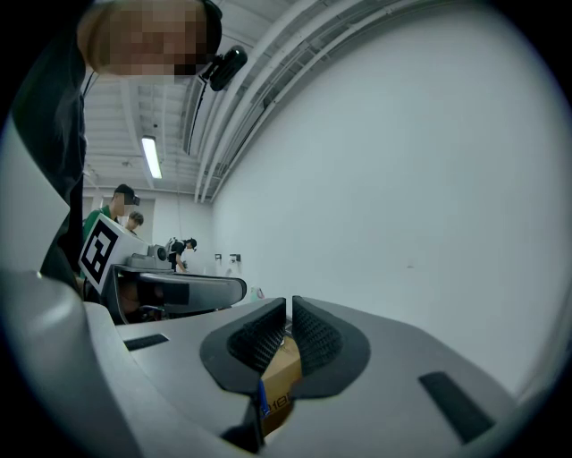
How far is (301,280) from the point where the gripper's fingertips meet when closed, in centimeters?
79.8

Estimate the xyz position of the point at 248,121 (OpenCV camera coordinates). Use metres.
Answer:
(-0.482, -1.289, 1.317)

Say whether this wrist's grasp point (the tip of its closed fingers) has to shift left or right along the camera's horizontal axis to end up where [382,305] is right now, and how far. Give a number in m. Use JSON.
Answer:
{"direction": "right", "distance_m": 0.404}

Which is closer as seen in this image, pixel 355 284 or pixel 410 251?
pixel 410 251

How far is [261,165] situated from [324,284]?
1.267 meters

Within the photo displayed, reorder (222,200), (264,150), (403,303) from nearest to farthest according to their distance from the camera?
(403,303), (264,150), (222,200)

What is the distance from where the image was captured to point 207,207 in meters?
3.396

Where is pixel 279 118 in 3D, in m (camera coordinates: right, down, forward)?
(-0.095, -1.117, 1.132)

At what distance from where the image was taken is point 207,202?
3427mm

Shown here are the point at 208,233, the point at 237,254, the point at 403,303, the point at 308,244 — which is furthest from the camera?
the point at 208,233

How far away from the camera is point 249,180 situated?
155.3 centimetres

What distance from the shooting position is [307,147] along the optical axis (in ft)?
2.750

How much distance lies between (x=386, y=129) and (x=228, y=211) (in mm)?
2278

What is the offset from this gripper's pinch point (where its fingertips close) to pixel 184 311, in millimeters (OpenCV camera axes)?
(-82, 17, -18)

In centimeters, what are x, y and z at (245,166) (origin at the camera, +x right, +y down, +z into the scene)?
(-59.2, -86.1, 170.3)

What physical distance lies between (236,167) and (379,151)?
208.6cm

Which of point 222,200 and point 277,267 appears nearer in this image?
point 277,267

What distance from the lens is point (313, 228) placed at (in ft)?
2.609

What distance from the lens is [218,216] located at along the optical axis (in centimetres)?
277.4

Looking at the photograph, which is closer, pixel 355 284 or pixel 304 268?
pixel 355 284

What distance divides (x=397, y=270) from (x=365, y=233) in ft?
0.684

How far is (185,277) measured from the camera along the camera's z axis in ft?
0.319

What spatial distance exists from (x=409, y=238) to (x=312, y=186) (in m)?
0.584

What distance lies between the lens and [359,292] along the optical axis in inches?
21.90

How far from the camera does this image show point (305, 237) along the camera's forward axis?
843 millimetres

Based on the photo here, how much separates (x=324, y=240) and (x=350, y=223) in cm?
17.5

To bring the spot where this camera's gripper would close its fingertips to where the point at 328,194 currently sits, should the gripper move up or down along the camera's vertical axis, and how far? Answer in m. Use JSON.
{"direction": "up", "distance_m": 0.248}
